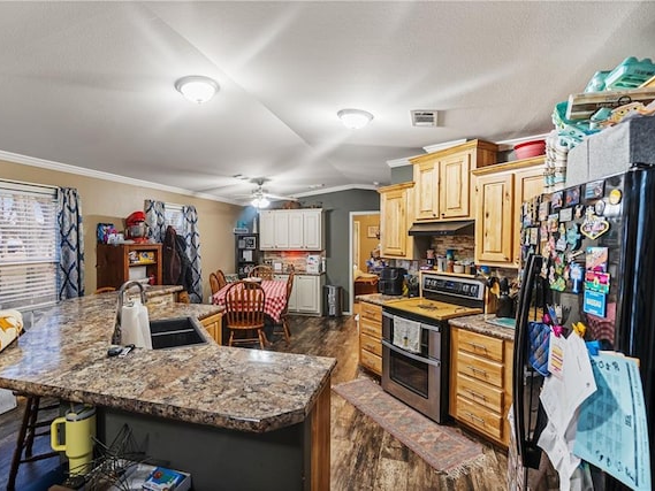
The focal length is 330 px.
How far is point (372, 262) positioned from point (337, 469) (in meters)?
4.35

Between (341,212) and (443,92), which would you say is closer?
(443,92)

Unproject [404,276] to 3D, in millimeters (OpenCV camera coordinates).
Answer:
(859, 348, 3768)

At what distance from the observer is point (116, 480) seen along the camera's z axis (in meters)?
0.99

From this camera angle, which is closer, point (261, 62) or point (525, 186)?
point (261, 62)

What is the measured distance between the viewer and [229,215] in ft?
22.2

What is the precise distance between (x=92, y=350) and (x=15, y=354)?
29 cm

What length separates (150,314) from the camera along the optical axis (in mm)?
2541

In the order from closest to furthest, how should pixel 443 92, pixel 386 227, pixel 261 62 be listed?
pixel 261 62 < pixel 443 92 < pixel 386 227

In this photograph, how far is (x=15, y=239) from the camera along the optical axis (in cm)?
319

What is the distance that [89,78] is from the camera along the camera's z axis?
71.2 inches

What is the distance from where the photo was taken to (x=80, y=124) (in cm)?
245

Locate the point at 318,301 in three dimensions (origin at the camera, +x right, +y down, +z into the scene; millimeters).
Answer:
(-187, 1094, 6474)

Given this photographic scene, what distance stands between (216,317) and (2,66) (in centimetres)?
209

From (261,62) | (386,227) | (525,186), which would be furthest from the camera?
(386,227)

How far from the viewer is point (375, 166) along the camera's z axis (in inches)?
172

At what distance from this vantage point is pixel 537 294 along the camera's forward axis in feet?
4.22

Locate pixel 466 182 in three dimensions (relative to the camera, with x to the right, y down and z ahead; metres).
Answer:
(1.20, -0.55, 2.93)

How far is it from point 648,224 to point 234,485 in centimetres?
140

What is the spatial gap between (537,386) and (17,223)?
4368 millimetres

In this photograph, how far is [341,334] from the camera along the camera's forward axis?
531 centimetres

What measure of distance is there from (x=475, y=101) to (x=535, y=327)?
1.56 metres

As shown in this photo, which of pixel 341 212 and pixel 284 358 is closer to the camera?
pixel 284 358
